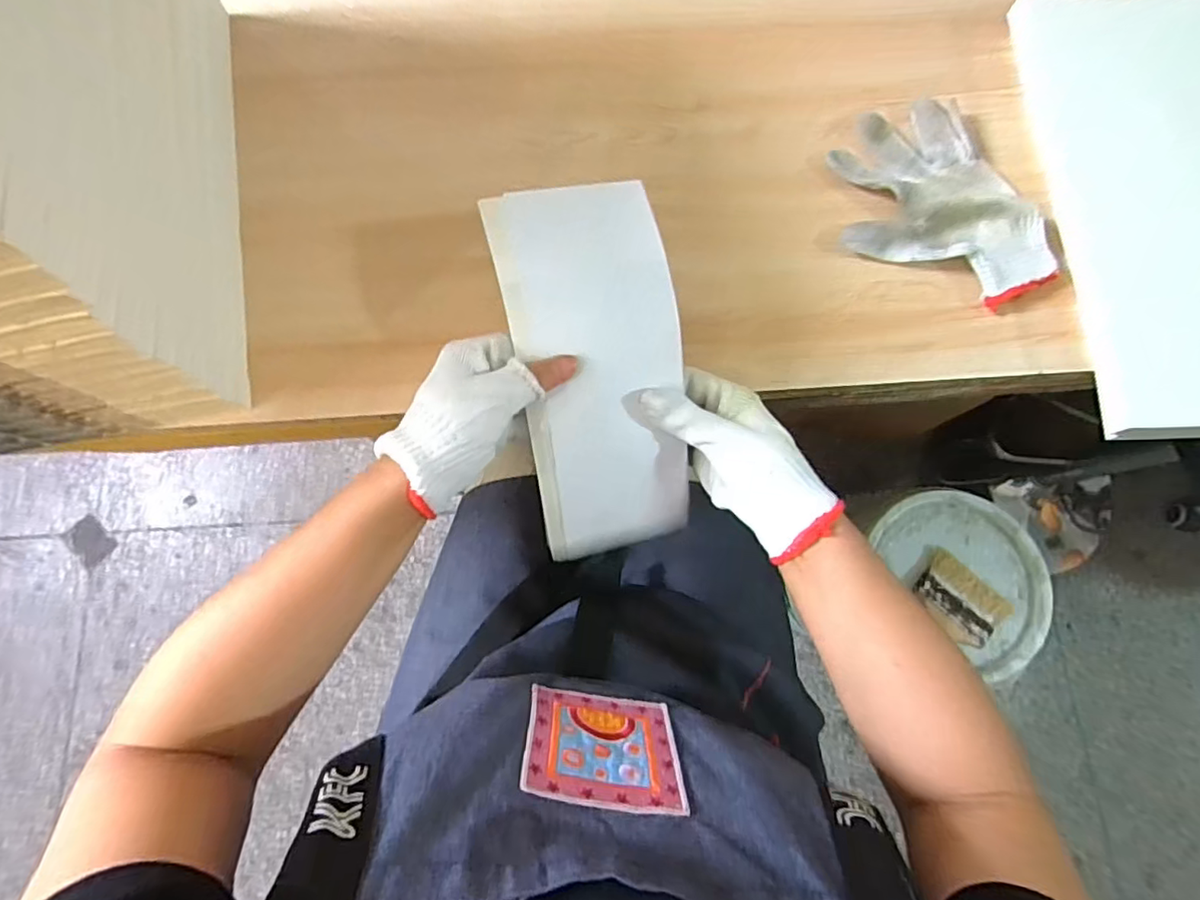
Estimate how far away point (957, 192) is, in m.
0.447
